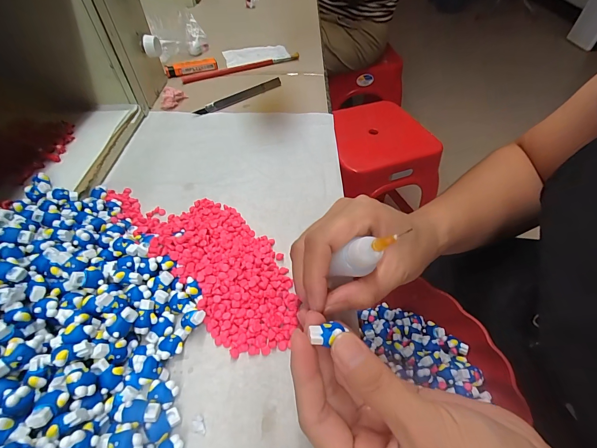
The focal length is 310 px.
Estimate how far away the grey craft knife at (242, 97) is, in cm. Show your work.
Edges: (196, 114), (280, 81)
Physical span across the line of sight ≈ 12.7 cm
Span in pixels = sqrt((280 - 196)^2 + (114 - 81)^2) = 90 px
Distance = focal length * physical span / span in pixels = 310 * 12.7 / 90 = 43.7 cm
